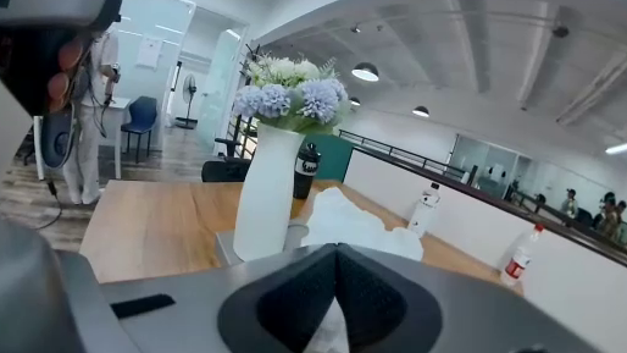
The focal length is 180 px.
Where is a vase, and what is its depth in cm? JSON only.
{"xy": [266, 193], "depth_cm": 26.1}
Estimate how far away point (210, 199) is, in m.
0.486
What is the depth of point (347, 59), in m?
5.520
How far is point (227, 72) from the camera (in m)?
2.757
